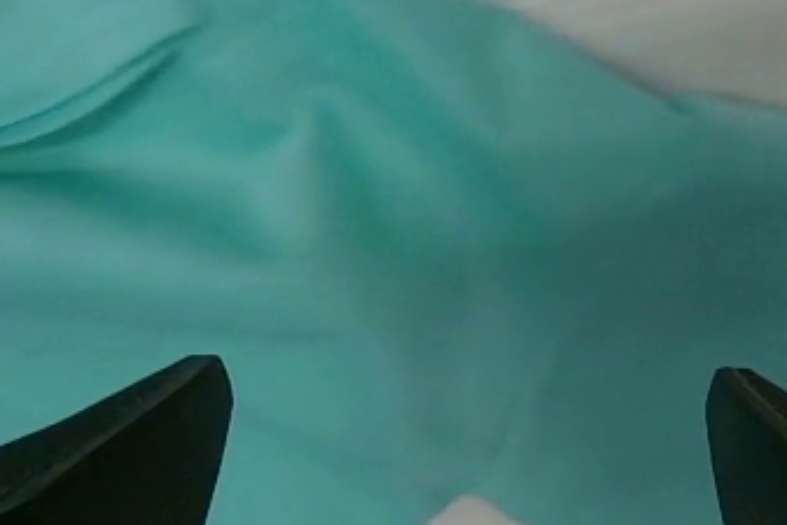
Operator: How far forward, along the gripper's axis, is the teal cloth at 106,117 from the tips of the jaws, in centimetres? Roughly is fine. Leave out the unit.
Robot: 11
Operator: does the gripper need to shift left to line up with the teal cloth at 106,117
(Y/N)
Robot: Y.
